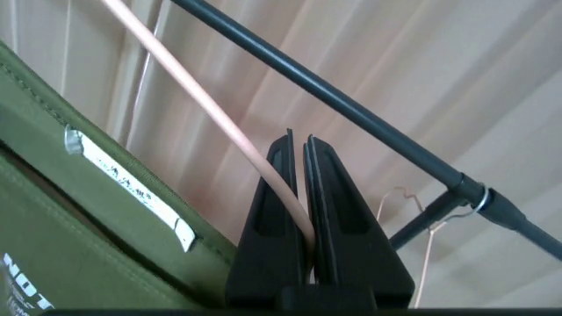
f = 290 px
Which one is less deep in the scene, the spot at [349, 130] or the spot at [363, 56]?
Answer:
The nearer one is the spot at [363, 56].
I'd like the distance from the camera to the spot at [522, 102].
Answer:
It's roughly 21.5 inches from the lens.
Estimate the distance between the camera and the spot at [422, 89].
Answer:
22.2 inches.
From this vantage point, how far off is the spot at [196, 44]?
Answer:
I'd estimate 23.0 inches.
